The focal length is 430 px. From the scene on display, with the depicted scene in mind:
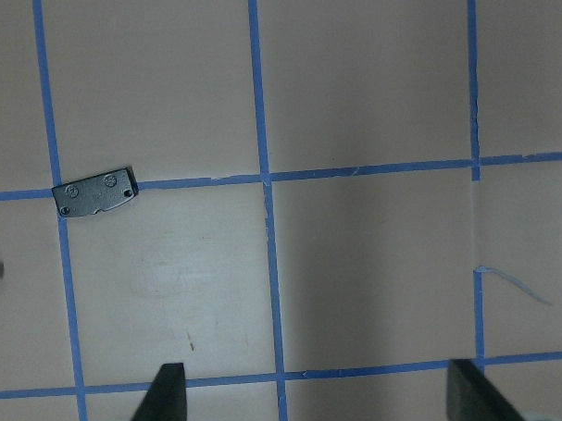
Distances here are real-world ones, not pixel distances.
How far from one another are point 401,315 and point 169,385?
16.88 inches

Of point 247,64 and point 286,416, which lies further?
point 286,416

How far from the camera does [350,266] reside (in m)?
0.507

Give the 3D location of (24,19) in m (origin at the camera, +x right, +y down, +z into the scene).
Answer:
(-0.287, -0.214, 0.481)

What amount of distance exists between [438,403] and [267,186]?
33.7cm

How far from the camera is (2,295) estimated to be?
1.657ft

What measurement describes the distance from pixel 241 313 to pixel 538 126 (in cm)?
40.9

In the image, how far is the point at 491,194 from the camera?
0.501m

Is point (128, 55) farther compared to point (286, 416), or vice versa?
point (286, 416)

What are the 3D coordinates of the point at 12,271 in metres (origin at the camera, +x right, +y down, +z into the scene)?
(-0.316, 0.072, 0.503)

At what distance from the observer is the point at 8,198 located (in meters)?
0.496

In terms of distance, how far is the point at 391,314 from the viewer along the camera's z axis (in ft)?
1.678

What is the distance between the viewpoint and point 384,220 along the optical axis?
50.3cm

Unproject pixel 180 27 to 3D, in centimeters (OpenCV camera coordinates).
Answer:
(-11.3, -20.5, 48.4)

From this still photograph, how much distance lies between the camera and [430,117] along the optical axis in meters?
0.494

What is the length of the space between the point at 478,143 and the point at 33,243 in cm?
52.9

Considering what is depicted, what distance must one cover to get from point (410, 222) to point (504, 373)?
0.721ft

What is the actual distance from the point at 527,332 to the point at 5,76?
67.9cm

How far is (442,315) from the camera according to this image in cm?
51.2

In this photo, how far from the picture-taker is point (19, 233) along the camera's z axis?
499 millimetres
